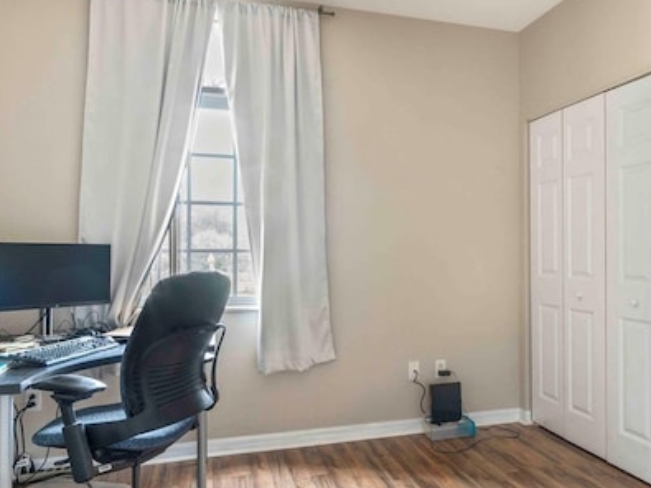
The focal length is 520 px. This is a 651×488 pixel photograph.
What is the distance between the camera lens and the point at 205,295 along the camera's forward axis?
6.75 ft

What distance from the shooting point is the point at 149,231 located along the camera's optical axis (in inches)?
123

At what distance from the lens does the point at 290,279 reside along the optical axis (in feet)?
10.7

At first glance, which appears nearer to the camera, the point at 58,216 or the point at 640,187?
the point at 640,187

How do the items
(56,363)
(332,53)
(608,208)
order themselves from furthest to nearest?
(332,53) → (608,208) → (56,363)

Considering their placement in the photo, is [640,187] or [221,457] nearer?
[640,187]

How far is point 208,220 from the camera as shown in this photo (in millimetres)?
3395

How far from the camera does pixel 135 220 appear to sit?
3120mm

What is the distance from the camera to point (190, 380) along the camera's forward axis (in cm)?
212

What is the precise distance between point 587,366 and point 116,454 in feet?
8.24

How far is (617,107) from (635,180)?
0.44 m

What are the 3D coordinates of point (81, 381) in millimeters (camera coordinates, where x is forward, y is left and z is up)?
(1903, 819, -474)

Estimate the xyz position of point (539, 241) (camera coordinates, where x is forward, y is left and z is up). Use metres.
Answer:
(3.42, -1.49, 0.02)

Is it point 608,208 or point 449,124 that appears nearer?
point 608,208

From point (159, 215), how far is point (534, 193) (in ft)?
8.01

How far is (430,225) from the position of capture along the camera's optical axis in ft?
11.5

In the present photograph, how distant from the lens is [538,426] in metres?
3.40

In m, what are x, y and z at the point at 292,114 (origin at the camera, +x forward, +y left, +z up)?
(3.27, 0.18, 0.80)

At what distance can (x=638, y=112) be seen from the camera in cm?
254

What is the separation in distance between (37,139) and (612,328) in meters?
3.38

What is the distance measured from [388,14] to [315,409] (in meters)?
2.66

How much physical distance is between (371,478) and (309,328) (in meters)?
0.96

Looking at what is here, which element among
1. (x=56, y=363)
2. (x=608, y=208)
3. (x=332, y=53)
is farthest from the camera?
(x=332, y=53)
